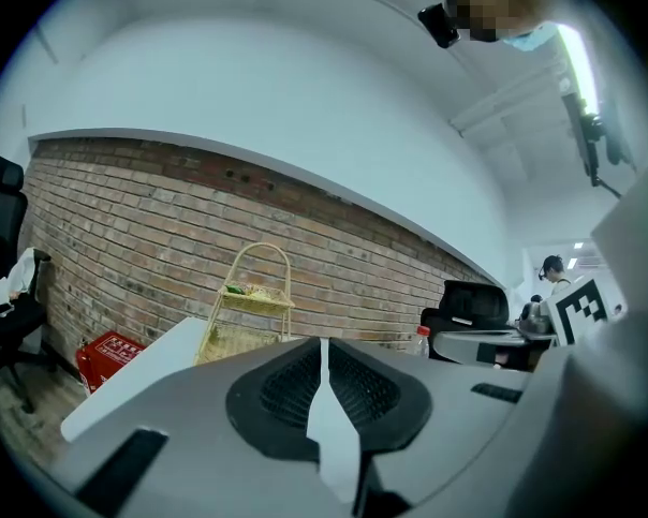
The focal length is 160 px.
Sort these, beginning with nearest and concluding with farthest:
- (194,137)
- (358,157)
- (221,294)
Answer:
1. (221,294)
2. (194,137)
3. (358,157)

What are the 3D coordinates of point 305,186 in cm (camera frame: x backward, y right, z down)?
(-70.9, -8.6, -33.8)

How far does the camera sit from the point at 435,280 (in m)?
1.030

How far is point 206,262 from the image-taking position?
561mm

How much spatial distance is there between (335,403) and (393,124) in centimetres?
128.9

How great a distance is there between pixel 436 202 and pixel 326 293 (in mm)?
865

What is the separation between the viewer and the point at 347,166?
639 millimetres

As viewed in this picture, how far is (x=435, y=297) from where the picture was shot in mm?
1030

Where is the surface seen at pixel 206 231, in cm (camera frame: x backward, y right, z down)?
(-56.2, -47.1, -11.1)

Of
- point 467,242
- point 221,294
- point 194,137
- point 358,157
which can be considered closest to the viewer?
point 221,294

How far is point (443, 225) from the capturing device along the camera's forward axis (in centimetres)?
88.7

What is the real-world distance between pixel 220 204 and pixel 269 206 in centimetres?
20.8

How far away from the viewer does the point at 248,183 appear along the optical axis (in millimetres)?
621

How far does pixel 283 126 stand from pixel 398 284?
984 millimetres

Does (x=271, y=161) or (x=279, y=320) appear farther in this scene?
(x=279, y=320)

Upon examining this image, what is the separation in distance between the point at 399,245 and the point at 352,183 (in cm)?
47.7

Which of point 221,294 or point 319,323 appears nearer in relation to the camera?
point 221,294

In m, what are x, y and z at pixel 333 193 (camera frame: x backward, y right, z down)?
(-0.707, 0.042, -0.299)

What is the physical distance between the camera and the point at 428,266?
1.002 metres

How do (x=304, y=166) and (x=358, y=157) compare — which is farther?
(x=358, y=157)

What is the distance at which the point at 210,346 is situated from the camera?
13.53 inches

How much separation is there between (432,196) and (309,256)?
83.4 cm

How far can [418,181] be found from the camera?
0.808m
